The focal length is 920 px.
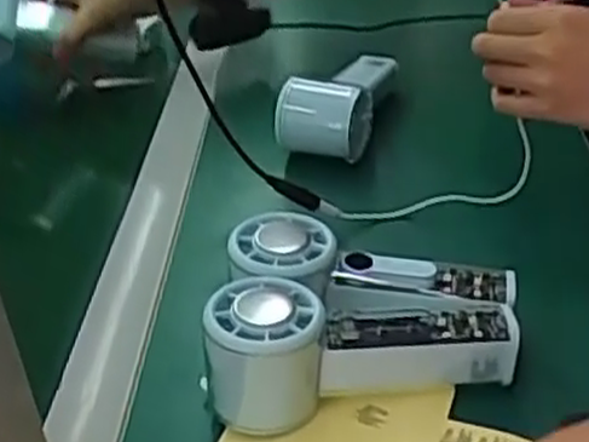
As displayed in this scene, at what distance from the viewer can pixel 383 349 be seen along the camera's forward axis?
44.0 centimetres

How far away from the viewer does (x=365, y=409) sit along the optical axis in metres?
0.452

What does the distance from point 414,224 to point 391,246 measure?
0.072ft

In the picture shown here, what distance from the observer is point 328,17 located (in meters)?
0.848

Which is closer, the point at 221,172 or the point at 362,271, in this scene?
the point at 362,271

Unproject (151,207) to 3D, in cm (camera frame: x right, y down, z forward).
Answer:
(-13.4, -1.2, 87.6)

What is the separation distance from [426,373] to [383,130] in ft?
1.120

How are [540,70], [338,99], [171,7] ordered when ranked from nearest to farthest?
1. [540,70]
2. [338,99]
3. [171,7]

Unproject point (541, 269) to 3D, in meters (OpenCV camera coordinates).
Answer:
(0.164, 0.032, 0.598)

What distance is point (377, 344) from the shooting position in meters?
0.439

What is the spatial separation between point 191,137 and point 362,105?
0.198 meters

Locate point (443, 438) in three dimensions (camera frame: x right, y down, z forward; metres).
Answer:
(0.072, 0.106, 0.440)

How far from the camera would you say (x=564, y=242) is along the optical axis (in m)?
0.600

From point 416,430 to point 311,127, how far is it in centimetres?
28.3

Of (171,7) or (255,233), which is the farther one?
(171,7)

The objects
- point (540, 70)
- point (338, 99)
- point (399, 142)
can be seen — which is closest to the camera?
point (540, 70)

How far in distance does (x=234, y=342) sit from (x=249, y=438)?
0.054 metres

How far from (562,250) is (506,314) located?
0.536 ft

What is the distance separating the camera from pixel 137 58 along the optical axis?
843 millimetres

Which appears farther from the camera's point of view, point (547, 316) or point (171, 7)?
point (171, 7)

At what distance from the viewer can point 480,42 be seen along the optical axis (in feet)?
1.855

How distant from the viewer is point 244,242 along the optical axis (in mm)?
488

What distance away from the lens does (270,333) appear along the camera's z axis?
421 mm
